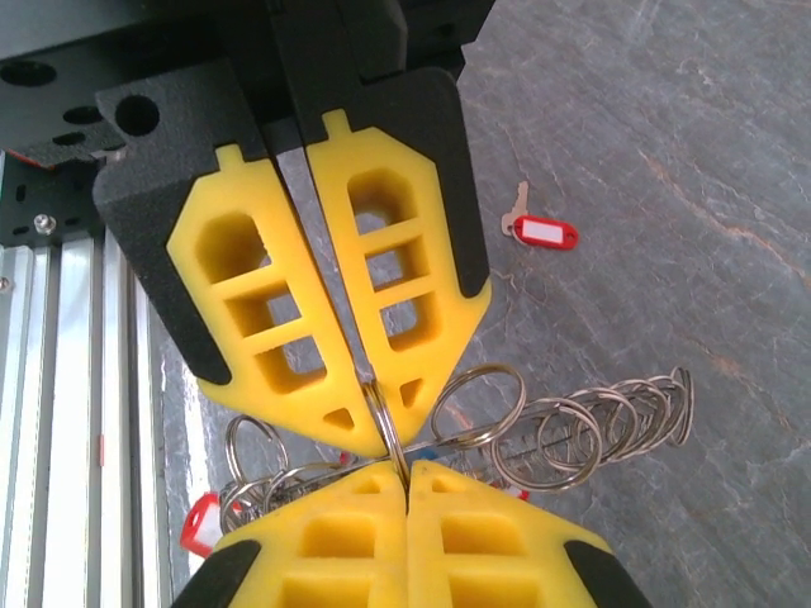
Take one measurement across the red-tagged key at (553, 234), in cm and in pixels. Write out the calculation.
Physical span ≈ 4.9 cm
Endpoints: (513, 227), (578, 239)
Span in the image = √((578 − 513)² + (239 − 227)²) = 66 px
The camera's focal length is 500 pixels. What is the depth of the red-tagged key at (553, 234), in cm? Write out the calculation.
Depth = focal length × physical span ÷ span in the image = 500 × 4.9 ÷ 66 = 37.1 cm
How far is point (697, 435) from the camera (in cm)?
30.3
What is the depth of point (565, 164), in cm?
39.7
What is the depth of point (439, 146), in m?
0.09
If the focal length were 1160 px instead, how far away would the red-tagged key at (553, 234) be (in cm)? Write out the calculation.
Depth = focal length × physical span ÷ span in the image = 1160 × 4.9 ÷ 66 = 86.1 cm
